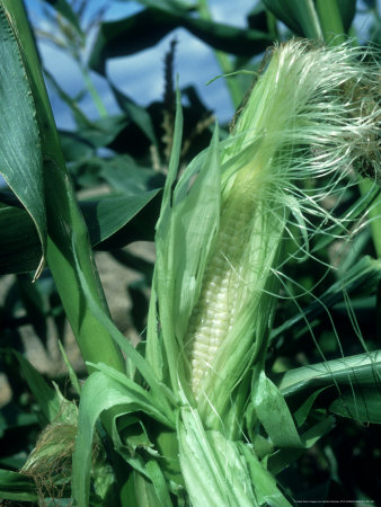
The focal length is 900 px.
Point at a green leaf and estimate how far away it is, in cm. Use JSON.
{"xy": [161, 26], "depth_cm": 122.2}
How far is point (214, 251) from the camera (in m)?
0.646
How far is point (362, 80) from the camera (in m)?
0.669
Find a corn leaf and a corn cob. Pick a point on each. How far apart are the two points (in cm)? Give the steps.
Corn leaf: pixel (271, 407), depth ≈ 63.5 cm
Corn cob: pixel (219, 291), depth ≈ 65.0 cm
Gap in the image plane ≈ 8.9 cm
Depth gap = 65.0 - 63.5 = 1.5 cm
Straight-line distance = √(gap in the image plane² + depth gap²) = √(8.9² + 1.5²) = 9.0 cm
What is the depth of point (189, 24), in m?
1.165
